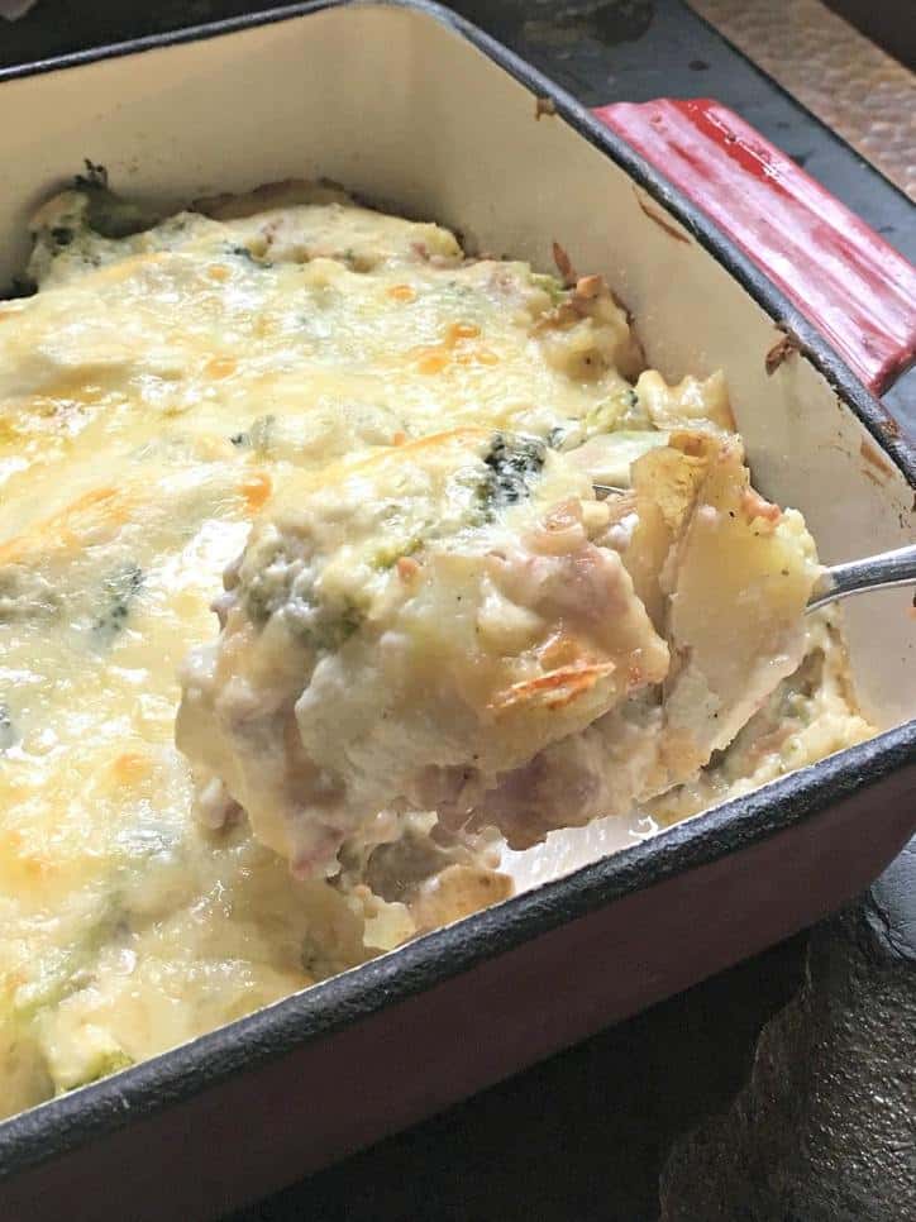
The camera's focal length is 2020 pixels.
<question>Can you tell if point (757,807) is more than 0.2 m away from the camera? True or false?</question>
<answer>true</answer>
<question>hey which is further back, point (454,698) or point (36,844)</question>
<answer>My answer is point (36,844).</answer>
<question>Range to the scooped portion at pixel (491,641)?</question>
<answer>Estimated at 0.32 m.</answer>
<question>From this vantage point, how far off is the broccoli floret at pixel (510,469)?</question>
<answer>Maybe 0.35 m.</answer>
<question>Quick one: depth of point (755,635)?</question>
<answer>The depth is 0.36 m.</answer>
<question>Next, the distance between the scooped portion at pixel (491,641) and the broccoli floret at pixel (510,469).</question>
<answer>Looks like 0.04 m.</answer>
